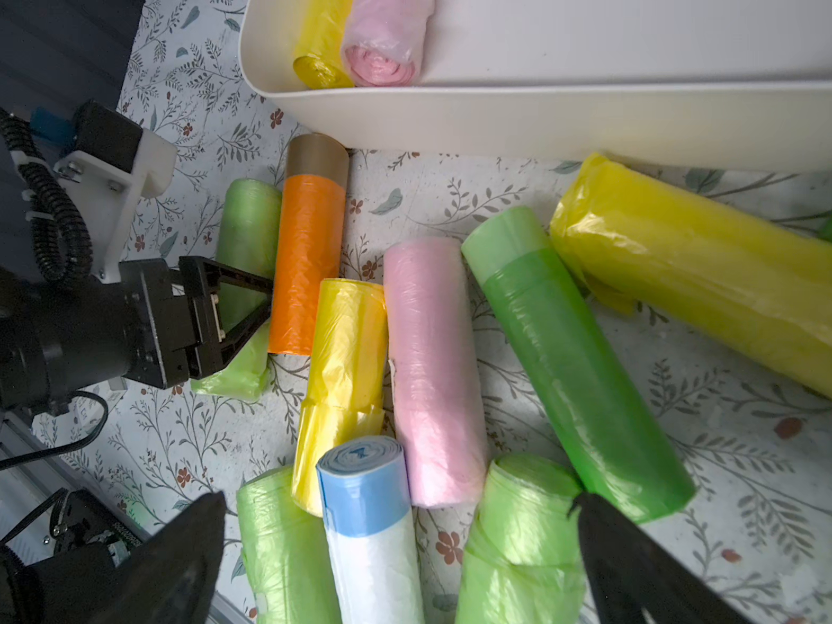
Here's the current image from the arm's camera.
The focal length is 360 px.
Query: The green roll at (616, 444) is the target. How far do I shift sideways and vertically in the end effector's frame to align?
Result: The in-plane displacement from the gripper axis to the green roll at (616, 444) amounts to 9 cm to the right and 3 cm down.
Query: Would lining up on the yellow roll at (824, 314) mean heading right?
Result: yes
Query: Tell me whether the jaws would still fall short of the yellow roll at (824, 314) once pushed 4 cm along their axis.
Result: yes
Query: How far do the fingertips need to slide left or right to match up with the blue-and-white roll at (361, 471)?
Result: Roughly 2 cm to the left for the blue-and-white roll at (361, 471).
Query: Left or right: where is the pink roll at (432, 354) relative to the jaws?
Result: I'd say right.
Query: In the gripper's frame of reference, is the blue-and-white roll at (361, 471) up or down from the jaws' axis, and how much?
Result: The up/down offset of the blue-and-white roll at (361, 471) from the tool axis, in the gripper's own frame, is 5 cm down.
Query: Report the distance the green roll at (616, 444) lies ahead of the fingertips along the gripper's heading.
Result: About 5 cm.
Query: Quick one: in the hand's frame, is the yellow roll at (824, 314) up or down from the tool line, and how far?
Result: 3 cm up in the tool frame.
